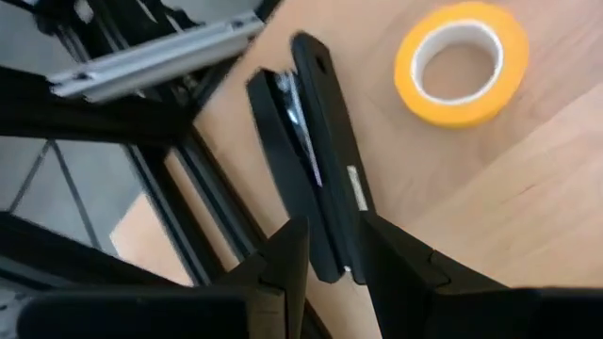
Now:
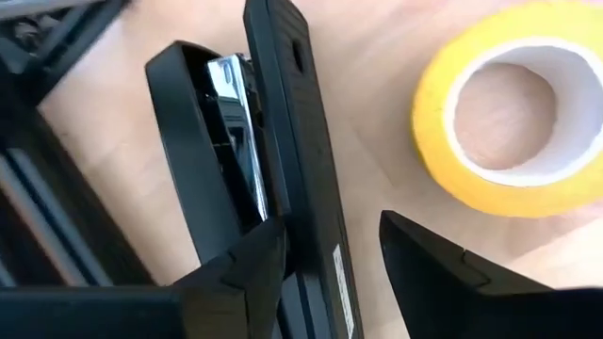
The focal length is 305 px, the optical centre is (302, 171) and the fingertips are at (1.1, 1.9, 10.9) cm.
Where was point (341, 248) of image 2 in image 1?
[357, 168]
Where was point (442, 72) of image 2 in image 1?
[405, 51]
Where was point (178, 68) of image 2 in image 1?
[263, 83]
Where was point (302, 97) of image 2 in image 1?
[325, 86]
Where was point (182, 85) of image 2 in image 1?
[265, 93]
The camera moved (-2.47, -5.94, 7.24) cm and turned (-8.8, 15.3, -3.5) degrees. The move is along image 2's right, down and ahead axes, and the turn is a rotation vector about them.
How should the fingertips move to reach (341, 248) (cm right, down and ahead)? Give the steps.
In image 1: (357, 168)
Lens distortion: small
With the camera's turn undone = (357, 168) rotated by (8.8, -15.3, 3.5) degrees = (276, 122)
Shift in y = 122 − 248 = -126 px
Pixels from centre = 122 − 171 = -49 px
Depth = (focal length × move down − pixels from centre × move ahead) / shift = (305 × (-5.94) − (-49) × 7.24) / (-126) = (-1811.7 − (-354.76)) / (-126) = -1456.94 / (-126) = 11.6 cm
Right of the camera = (x − centre x) × depth / focal length = (341 − 302) × 11.6 / 305 = 1.5 cm
Down from the camera = (y − centre y) × depth / focal length = (248 − 171) × 11.6 / 305 = 2.9 cm
Offset = (right, down, depth) − fingertips = (1.5, 2.9, 11.6) − (1.1, 1.9, 10.9) = (0.4, 1.0, 0.7) cm
If I closed now, would that point be between the fingertips? maybe
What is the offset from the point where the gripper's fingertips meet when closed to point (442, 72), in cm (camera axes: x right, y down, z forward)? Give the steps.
In image 1: (405, 51)
Lens distortion: small
With the camera's turn undone = (405, 51) rotated by (8.8, -15.3, 3.5) degrees = (333, 6)
Shift in x = 333 − 442 = -109 px
Pixels from centre = 333 − 302 = 31 px
Depth = (focal length × move right − pixels from centre × move ahead) / shift = (305 × (-2.47) − 31 × 7.24) / (-109) = (-753.35 − 224.44) / (-109) = -977.79 / (-109) = 9.0 cm
Right of the camera = (x − centre x) × depth / focal length = (442 − 302) × 9.0 / 305 = 4.1 cm
Down from the camera = (y − centre y) × depth / focal length = (72 − 171) × 9.0 / 305 = -2.9 cm
Offset = (right, down, depth) − fingertips = (4.1, -2.9, 9.0) − (1.1, 1.9, 10.9) = (3.0, -4.8, -1.9) cm
If I closed now, would that point be between the fingertips? no
